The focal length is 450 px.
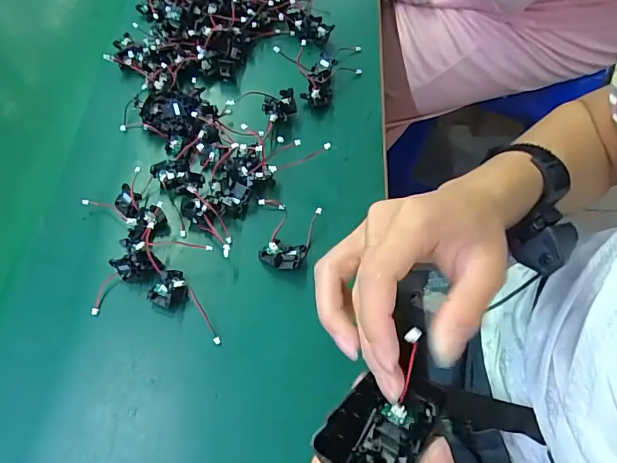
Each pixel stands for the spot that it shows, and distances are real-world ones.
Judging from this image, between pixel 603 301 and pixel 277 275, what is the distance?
249 millimetres

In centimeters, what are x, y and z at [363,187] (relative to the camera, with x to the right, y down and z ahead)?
(4.9, -3.9, 40.5)

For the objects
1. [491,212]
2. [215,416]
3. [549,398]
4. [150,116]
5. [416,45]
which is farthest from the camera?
[416,45]

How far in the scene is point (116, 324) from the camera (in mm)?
334

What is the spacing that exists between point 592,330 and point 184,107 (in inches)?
14.99

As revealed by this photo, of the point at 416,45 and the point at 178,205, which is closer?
the point at 178,205

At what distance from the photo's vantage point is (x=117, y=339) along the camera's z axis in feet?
1.080

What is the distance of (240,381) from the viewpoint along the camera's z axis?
32.4 cm

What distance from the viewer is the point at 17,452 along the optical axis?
0.291 m

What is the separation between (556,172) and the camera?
335 millimetres

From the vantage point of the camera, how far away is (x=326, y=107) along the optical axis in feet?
1.455

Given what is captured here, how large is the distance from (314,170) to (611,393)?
11.34 inches

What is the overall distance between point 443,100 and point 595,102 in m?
0.352

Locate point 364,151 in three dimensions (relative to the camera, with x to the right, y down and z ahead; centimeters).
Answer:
(5.2, -7.6, 42.5)

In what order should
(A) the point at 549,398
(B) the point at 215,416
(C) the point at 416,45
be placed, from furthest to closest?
(C) the point at 416,45
(A) the point at 549,398
(B) the point at 215,416

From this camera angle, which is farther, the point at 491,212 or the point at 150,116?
the point at 150,116

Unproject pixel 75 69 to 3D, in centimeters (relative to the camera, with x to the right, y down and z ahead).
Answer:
(-51.3, -35.5, 95.5)

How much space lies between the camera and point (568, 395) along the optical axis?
348 mm

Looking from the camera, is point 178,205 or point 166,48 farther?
point 166,48

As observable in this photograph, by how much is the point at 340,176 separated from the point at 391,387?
227 mm

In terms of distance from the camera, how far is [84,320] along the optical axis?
0.335 metres

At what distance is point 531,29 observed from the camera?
608 mm

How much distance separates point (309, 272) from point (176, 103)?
0.191 m
